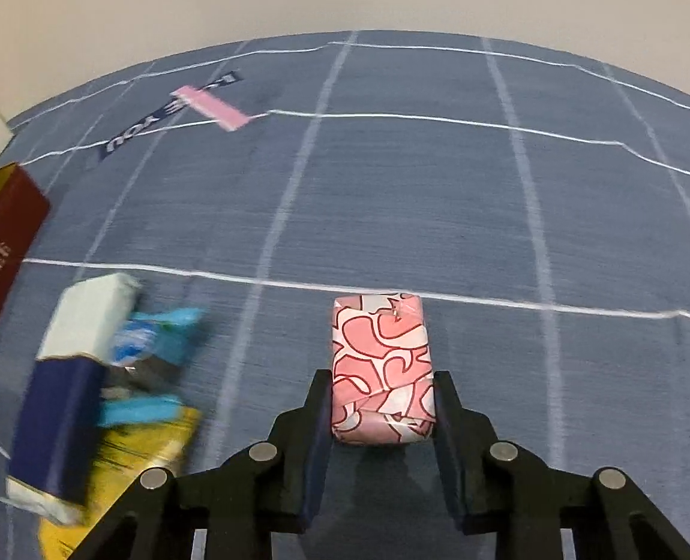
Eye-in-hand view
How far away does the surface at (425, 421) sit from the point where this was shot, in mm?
Seen from the camera, the surface at (425, 421) lies at a depth of 100 mm.
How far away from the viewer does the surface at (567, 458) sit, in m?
The distance between the lens and the surface at (567, 458) is 0.104 m.
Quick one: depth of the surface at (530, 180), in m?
Seen from the camera, the surface at (530, 180) lies at a depth of 0.177 m.
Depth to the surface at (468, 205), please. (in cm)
The surface at (468, 205) lies at roughly 17.1 cm from the camera.
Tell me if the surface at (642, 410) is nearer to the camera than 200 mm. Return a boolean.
true
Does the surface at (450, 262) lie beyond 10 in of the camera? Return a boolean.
false
